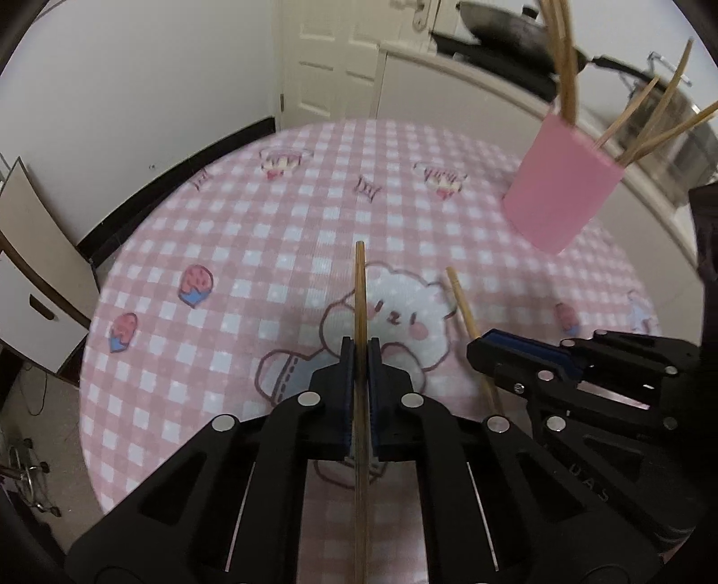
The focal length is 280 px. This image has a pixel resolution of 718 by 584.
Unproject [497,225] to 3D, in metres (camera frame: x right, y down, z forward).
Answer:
(0.117, -0.044, 0.215)

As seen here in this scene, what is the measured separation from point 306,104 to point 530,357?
4.936 feet

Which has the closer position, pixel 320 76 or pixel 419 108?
pixel 419 108

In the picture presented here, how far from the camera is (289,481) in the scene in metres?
0.047

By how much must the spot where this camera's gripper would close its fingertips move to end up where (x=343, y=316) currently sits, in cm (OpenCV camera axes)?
(-1.0, -1.2, 2.7)

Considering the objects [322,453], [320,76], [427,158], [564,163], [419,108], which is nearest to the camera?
[322,453]

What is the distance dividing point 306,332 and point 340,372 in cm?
6.1

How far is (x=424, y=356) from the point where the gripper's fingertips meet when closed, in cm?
4.1

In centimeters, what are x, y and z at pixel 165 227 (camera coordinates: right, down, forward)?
(-15.5, -4.0, 17.9)

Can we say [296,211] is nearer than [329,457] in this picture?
No

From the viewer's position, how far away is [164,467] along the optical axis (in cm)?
4.3

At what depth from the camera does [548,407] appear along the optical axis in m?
0.078

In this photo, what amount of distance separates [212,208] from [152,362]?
12.6 centimetres

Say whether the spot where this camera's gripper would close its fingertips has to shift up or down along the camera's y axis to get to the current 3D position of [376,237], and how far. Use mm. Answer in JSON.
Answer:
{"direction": "up", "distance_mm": 62}

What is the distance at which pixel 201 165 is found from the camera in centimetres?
123.9

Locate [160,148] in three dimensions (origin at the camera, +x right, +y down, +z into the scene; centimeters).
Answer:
(-97.0, -62.7, 97.8)

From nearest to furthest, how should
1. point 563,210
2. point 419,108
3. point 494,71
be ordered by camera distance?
point 563,210 < point 494,71 < point 419,108

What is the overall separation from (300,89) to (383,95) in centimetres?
99.0

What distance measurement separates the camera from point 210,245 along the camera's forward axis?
0.570ft

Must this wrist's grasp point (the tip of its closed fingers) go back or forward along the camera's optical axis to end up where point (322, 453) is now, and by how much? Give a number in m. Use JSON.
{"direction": "back", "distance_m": 0.065}

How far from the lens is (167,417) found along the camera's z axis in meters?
0.110

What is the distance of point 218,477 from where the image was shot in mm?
45

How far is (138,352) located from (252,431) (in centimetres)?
12.0

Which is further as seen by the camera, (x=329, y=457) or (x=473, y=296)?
(x=473, y=296)

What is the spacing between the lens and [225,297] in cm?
15.4

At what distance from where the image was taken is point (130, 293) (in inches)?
5.71

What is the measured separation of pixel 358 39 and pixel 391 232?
1.102m
